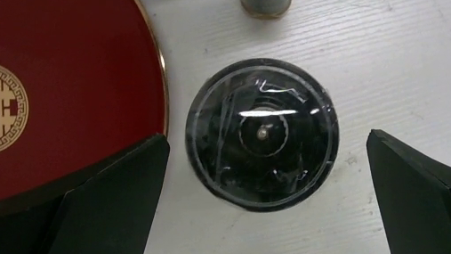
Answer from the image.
How much do the fingers need to go left or right to get in line with the red tray at (79, 92)?

14.7 cm to the left

Does the TCP fall short of the red tray at (79, 92) after 12 cm along its heading? Reply YES or NO.

NO

